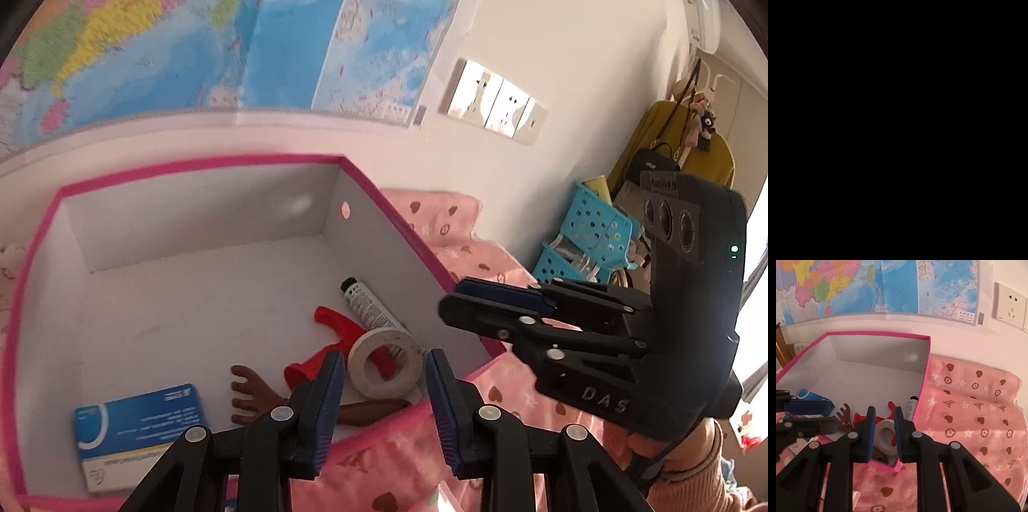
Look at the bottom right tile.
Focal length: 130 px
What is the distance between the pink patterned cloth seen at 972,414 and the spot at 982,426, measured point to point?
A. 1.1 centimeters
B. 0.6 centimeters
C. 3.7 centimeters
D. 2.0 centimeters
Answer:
C
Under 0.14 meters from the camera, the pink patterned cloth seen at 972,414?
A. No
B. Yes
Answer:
A
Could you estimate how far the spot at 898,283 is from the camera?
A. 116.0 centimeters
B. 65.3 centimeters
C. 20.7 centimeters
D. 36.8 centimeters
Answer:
C
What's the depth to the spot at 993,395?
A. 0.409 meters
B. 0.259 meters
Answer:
B
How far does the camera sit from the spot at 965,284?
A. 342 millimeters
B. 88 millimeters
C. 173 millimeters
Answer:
C
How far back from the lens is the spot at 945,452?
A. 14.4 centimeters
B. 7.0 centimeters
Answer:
B
